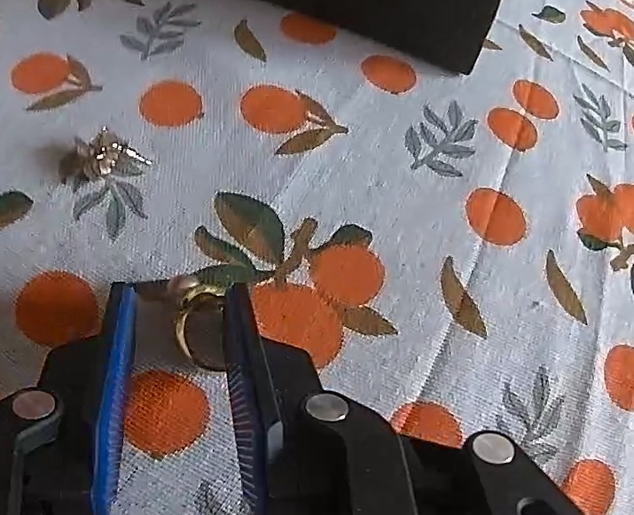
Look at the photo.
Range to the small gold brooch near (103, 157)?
150 mm

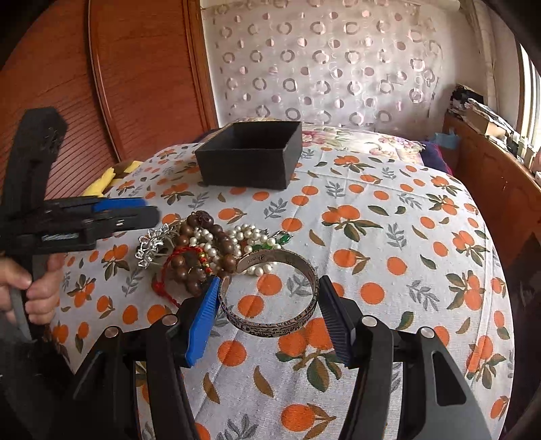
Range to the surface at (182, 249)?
173 mm

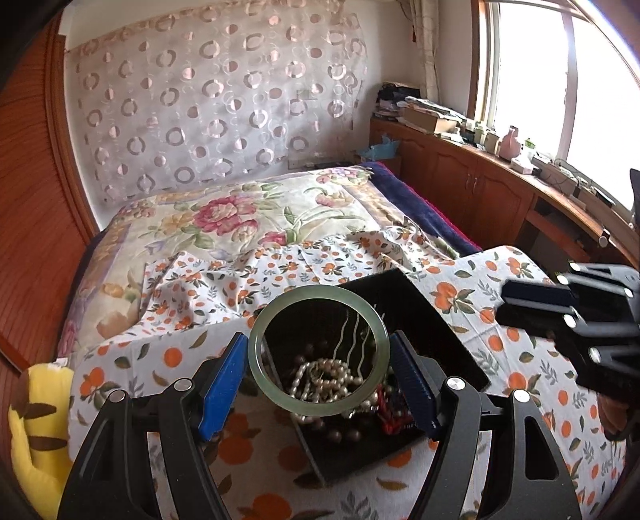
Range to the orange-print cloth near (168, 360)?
193 mm

